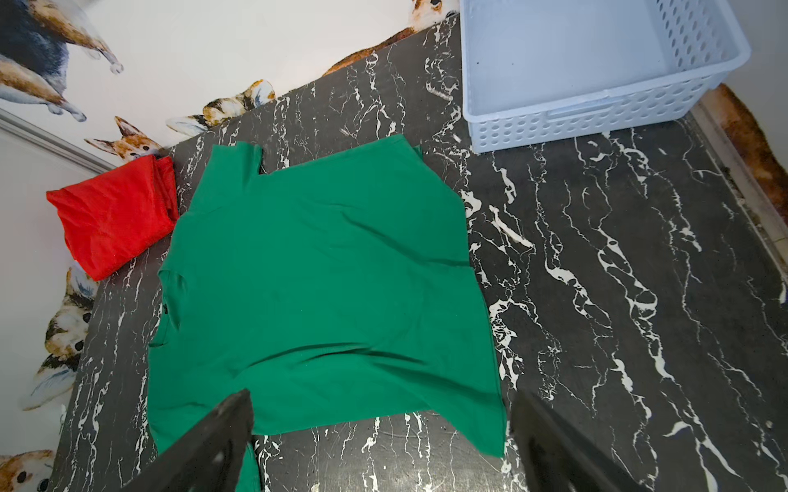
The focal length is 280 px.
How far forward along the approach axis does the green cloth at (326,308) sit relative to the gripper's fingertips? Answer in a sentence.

Measured along the approach axis, the fingertips are short of the green cloth by 276 mm.

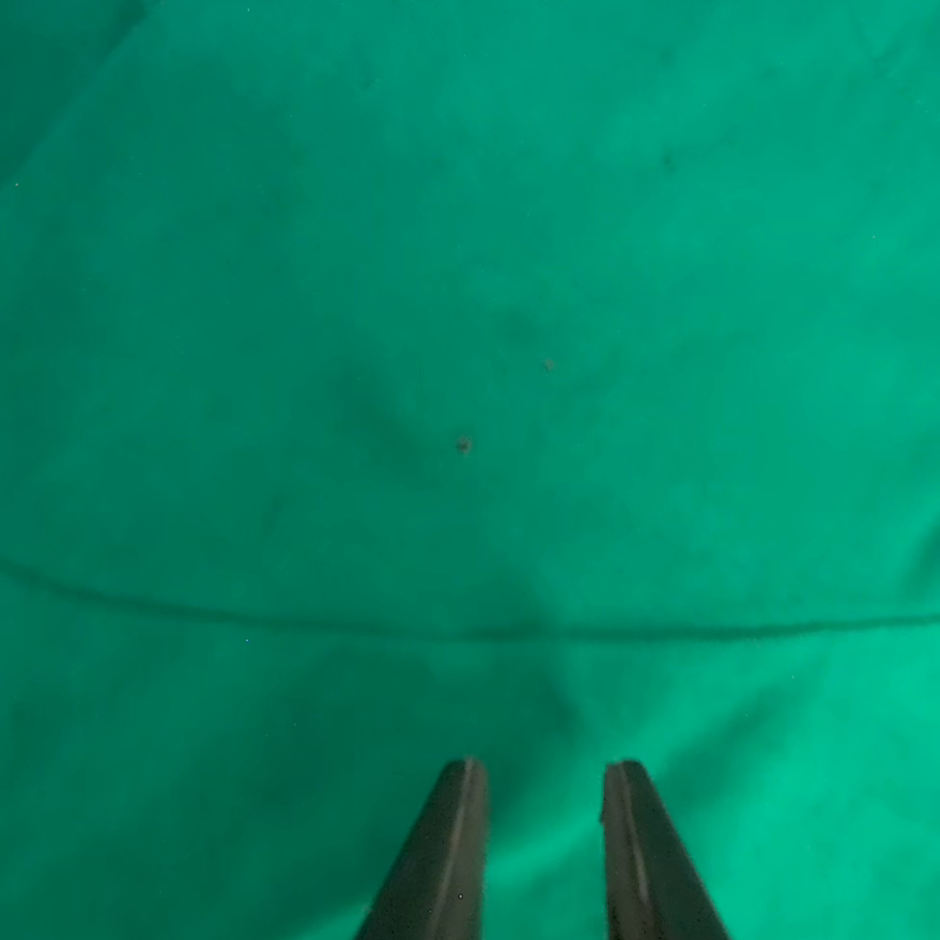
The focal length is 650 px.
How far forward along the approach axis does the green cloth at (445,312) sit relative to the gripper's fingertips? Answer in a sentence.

Measured along the approach axis, the fingertips are short of the green cloth by 41 mm.

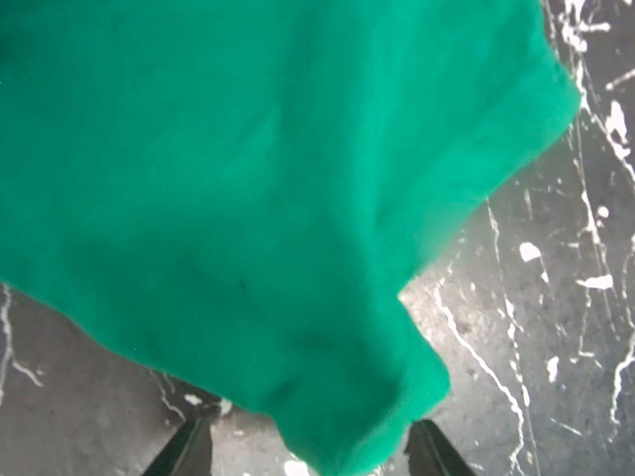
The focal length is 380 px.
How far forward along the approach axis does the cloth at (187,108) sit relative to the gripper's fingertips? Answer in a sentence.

Measured along the approach axis, the fingertips are short of the cloth by 51 mm.

